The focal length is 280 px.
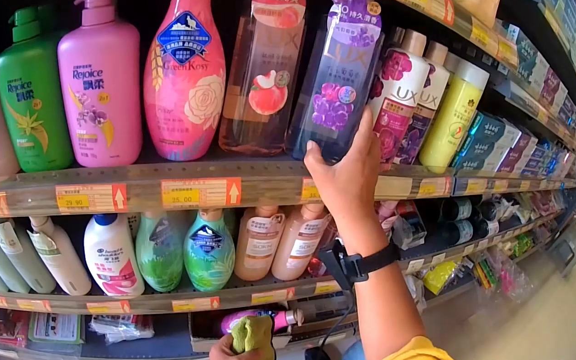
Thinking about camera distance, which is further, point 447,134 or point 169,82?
point 447,134

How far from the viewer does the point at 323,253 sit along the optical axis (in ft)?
1.212

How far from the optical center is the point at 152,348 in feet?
1.888

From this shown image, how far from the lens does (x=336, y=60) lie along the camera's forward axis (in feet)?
0.955

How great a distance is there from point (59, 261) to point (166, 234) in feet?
0.635

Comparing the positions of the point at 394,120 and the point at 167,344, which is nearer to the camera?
the point at 394,120

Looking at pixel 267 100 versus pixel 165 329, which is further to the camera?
pixel 165 329

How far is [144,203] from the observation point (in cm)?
35.9

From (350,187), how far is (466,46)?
41.1cm

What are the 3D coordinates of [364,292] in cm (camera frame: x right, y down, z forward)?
(9.7, 13.7, 31.7)

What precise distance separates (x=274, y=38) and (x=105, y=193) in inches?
10.00

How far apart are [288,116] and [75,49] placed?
27.1cm

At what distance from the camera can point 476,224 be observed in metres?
0.857

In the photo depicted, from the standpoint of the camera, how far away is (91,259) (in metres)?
0.342

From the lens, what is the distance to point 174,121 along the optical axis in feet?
0.919

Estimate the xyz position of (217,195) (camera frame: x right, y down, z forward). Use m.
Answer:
(-0.082, 0.018, 0.321)

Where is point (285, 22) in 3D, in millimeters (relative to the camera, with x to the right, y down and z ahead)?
(0, -168, 265)

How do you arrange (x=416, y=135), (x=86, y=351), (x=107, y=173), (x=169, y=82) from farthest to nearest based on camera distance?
(x=107, y=173)
(x=86, y=351)
(x=416, y=135)
(x=169, y=82)

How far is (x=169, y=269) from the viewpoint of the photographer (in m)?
0.442

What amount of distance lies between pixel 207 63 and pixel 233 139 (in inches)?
4.78

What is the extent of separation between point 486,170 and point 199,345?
77.9 cm

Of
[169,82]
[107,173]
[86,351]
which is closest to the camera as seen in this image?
[169,82]

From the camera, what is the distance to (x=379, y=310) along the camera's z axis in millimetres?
301
